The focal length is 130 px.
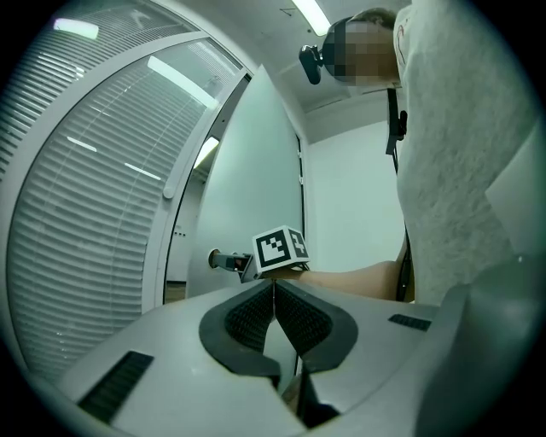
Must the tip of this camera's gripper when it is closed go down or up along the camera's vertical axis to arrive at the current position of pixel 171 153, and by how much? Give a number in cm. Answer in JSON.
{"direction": "up", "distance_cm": 23.9}

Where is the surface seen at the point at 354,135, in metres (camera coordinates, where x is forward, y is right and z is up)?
(1.175, 0.927, 0.938)

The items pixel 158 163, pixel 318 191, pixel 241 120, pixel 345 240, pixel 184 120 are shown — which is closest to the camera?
pixel 158 163

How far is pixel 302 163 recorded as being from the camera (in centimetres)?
118.5

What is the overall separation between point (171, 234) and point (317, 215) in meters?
1.17

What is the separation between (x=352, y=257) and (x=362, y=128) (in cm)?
141.6

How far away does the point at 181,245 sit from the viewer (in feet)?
9.06

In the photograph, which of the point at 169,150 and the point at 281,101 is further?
the point at 281,101

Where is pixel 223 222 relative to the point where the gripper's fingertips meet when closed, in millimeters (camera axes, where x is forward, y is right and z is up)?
(314, -178, 37)

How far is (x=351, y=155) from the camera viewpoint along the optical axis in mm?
1157

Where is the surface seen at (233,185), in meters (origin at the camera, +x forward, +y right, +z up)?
(0.481, -0.154, 0.124)

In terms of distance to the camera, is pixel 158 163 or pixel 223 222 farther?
pixel 223 222

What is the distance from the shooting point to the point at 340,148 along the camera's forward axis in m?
1.24

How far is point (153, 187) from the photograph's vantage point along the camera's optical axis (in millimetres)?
253

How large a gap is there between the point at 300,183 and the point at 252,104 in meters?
0.71

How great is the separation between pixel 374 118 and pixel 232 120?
2.09 meters

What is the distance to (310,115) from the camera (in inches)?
75.77

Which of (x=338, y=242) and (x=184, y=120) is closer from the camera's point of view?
(x=184, y=120)

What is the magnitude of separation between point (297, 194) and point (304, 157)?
19.78 inches

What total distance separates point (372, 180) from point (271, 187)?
968mm

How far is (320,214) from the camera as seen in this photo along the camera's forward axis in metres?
1.20

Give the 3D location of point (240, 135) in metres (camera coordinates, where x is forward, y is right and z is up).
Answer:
(0.538, -0.154, 0.389)

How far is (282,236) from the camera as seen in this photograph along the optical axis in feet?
0.68

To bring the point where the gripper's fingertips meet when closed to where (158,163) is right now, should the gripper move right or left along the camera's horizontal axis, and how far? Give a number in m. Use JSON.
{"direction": "left", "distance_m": 0.316}

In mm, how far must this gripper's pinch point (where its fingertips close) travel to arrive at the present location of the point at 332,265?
1082

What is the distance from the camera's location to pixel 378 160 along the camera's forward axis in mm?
973

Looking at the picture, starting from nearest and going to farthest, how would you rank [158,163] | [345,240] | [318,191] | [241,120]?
1. [158,163]
2. [241,120]
3. [345,240]
4. [318,191]
